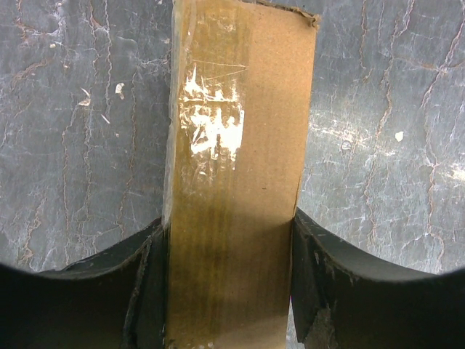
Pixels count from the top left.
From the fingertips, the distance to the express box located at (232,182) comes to 42 millimetres.
